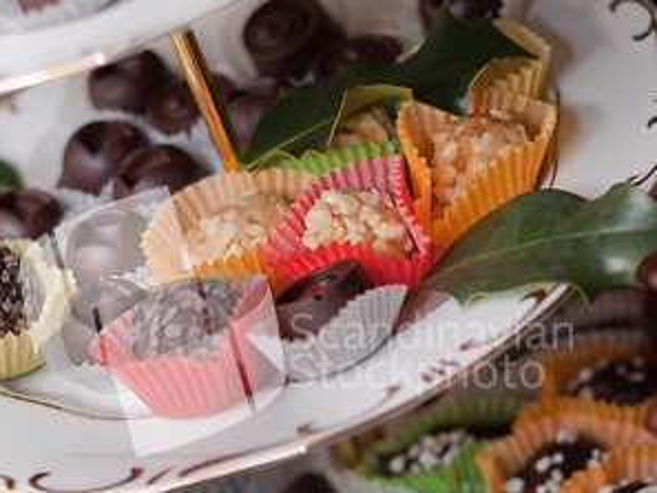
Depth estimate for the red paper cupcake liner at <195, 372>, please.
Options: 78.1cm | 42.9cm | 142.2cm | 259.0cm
42.9cm
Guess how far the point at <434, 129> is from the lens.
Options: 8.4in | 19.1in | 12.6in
19.1in
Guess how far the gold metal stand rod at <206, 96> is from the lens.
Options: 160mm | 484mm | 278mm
484mm
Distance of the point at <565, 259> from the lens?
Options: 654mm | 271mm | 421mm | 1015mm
421mm
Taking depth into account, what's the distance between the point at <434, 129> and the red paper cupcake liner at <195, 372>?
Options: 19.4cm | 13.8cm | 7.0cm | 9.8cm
9.8cm
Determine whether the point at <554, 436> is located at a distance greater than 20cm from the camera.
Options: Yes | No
Yes
